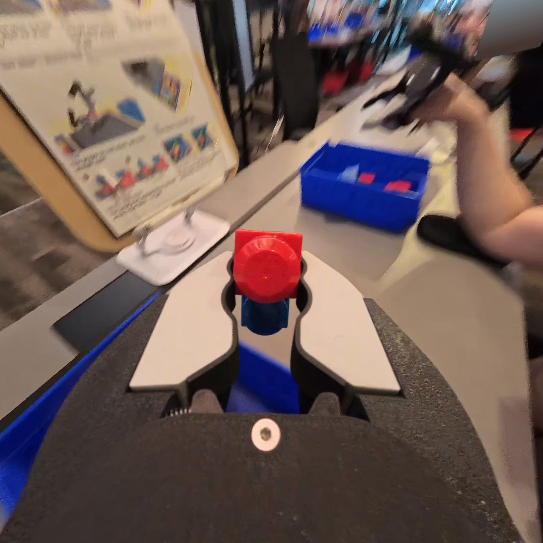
Estimate the distance from the camera to the spot at (297, 28).
277.3 cm
Report the depth value at the white stand at (172, 249).
53.2 cm
Identify whichever of the grey desk at (261, 182) and the dark blue block at (263, 318) lies farther from the camera.
the grey desk
Looking at this photo, is the blue bin at (363, 202) or the red block at (267, 266) farther from where the picture was taken?
the blue bin
By what amount is the spot at (266, 115) deeper than the printed instruction sheet at (108, 109)?
308.7 cm
Pick the farther one: the spot at (441, 79) or the spot at (321, 315).
the spot at (441, 79)
what's the real distance the spot at (321, 315) to the grey desk at (261, 182)
72.5 cm
Say which is nearer to the lens: the spot at (292, 166) or the spot at (388, 11).
the spot at (292, 166)
